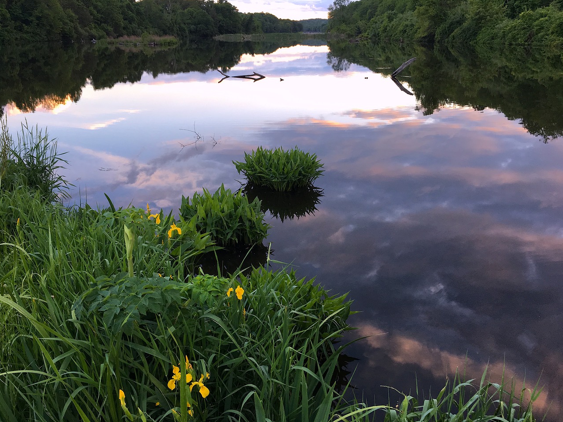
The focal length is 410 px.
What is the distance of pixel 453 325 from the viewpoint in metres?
4.03

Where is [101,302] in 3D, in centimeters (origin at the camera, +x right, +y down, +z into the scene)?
(-90, 46, 207)

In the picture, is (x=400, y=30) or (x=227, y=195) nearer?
(x=227, y=195)

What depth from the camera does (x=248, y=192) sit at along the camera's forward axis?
25.1ft

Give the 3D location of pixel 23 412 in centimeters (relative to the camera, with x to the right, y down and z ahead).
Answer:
(-136, 107, 218)

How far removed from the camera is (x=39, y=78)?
22510mm

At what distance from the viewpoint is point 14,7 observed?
54689 millimetres

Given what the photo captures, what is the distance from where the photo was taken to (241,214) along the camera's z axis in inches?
211

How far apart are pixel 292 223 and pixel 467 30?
47.2 m

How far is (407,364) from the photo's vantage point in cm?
357

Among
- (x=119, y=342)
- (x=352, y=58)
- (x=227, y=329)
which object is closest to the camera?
(x=119, y=342)

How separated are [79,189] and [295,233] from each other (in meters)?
4.49

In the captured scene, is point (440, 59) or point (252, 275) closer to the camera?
point (252, 275)

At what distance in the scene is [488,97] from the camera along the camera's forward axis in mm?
17077

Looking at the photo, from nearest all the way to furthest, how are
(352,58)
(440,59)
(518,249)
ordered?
(518,249)
(440,59)
(352,58)

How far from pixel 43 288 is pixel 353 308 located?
9.62ft

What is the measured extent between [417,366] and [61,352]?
2.75 meters

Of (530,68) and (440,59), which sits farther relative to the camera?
(440,59)

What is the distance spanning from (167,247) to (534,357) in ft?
11.6

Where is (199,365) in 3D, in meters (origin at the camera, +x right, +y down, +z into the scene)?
(-0.47, 0.88, 2.34)

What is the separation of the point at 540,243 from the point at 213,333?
4968mm

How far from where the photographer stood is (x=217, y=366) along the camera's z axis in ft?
8.24

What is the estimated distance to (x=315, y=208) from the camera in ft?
23.3
